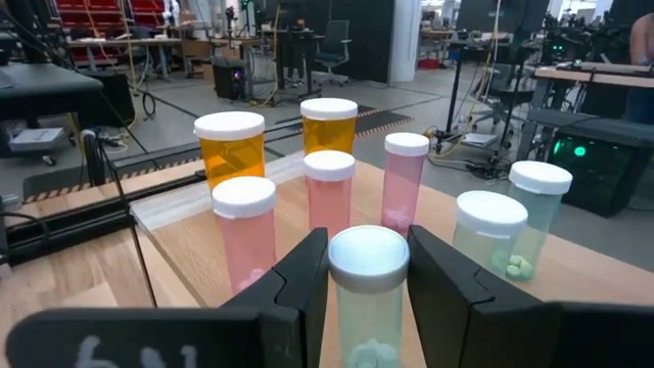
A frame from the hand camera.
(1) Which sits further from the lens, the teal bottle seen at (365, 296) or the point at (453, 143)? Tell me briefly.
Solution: The point at (453, 143), it's more distant.
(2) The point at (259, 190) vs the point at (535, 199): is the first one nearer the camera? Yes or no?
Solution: yes
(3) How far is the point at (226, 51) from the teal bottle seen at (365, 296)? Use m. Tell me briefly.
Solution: About 5.48 metres, straight-line.
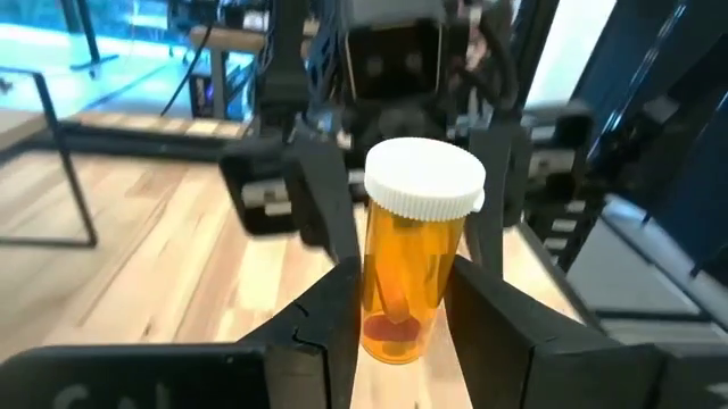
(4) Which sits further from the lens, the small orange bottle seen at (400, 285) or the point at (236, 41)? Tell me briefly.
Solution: The point at (236, 41), it's more distant.
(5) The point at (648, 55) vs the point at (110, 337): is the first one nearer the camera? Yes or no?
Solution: no
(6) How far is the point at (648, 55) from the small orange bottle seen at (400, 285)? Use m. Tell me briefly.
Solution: About 3.09 metres, straight-line.
